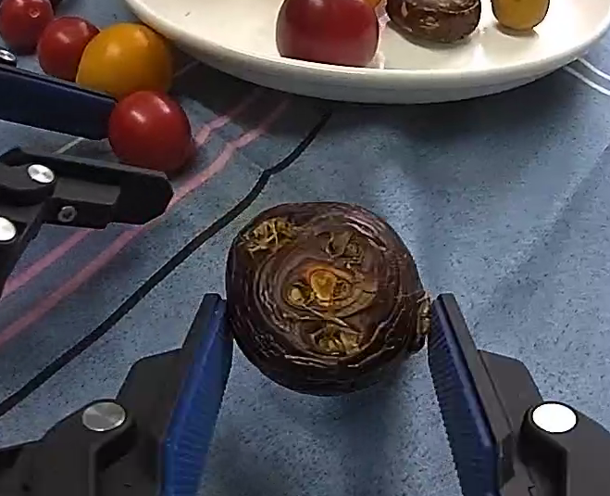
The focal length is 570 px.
What's the depth to point x=272, y=68? Answer in a sentence.
It's about 7.0 inches away.
Would you say point x=323, y=46 or point x=398, y=338 is farther from the camera? Answer in a sentence.
Point x=323, y=46, it's more distant.
nearer the camera? point x=560, y=254 or point x=277, y=420
Tell me briefly.
Point x=277, y=420, I think.
I want to know how far point x=464, y=460 is from the camera. Tell me briefly.
Maybe 3.3 inches.
Estimate how far from the lens point x=340, y=481 is. Tell me briefly.
About 5.3 inches from the camera.
how far away is point x=272, y=68 from point x=560, y=254
Tell me briefly.
roughly 4.4 inches
